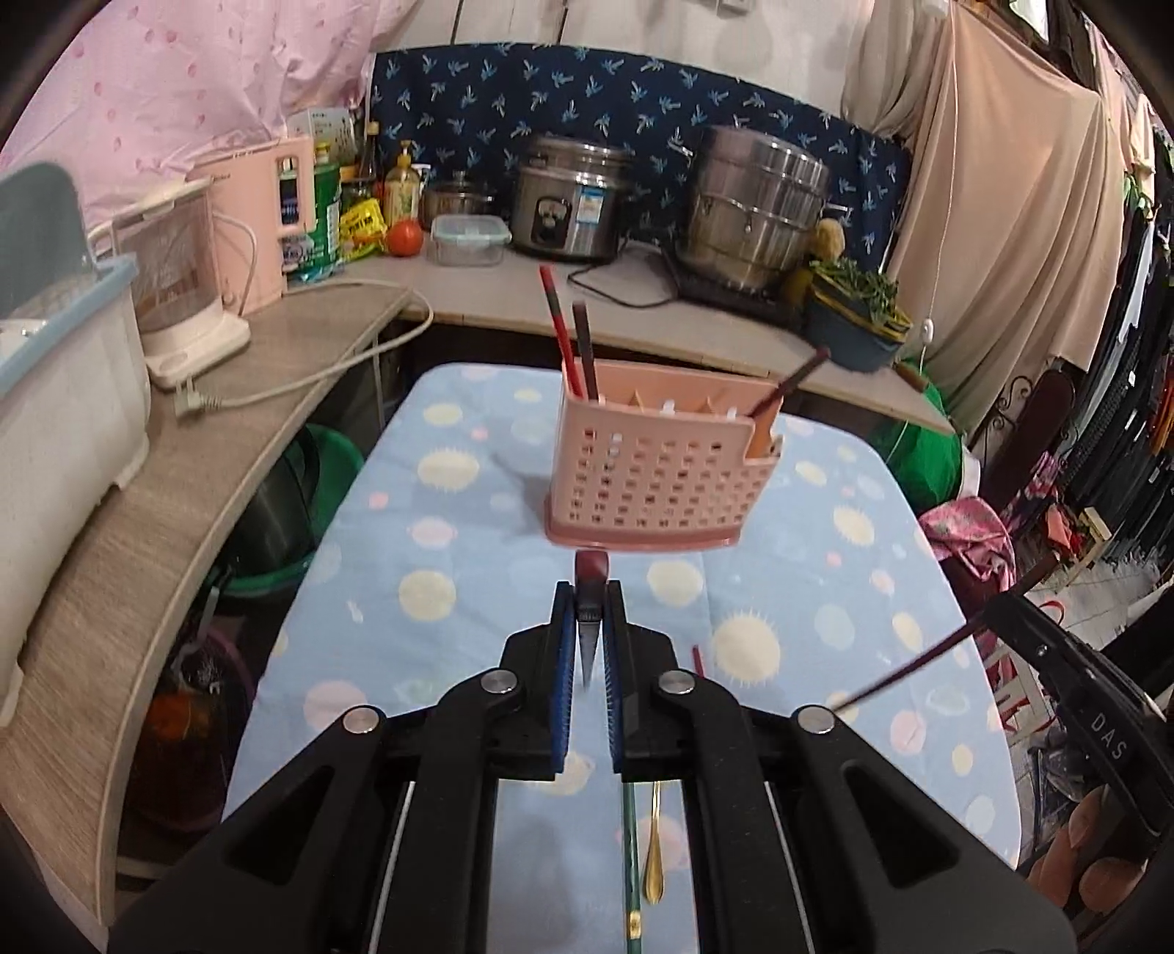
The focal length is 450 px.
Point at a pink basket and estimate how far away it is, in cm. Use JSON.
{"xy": [654, 468], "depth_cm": 33.6}
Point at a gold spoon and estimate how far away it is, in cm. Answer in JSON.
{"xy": [654, 859], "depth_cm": 20.6}
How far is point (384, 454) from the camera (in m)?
0.43
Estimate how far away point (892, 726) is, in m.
0.28
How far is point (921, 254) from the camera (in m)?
0.85
